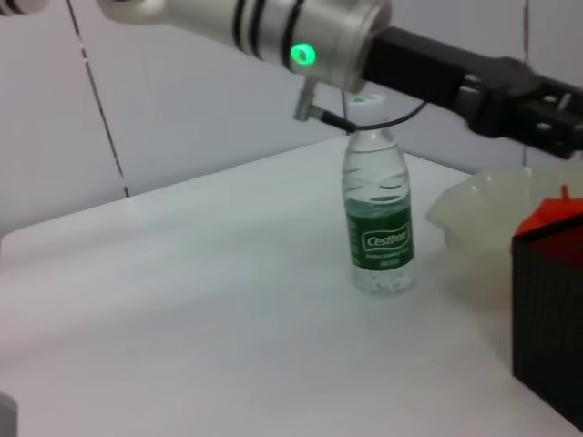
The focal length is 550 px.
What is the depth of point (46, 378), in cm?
48.0
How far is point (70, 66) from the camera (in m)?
0.801
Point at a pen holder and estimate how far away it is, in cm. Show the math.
Position in the image: (547, 309)
Opposite edges: (547, 226), (547, 402)
Size in pixels = 402 - 226 = 176 px
Actual size ≈ 11.7 cm
Depth = focal length × actual size / size in pixels = 550 × 11.7 / 176 = 36.6 cm
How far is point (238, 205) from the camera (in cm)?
77.7
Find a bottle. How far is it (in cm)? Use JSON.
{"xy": [379, 218], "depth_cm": 47.4}
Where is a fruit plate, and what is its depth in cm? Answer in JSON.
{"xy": [474, 214], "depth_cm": 56.5}
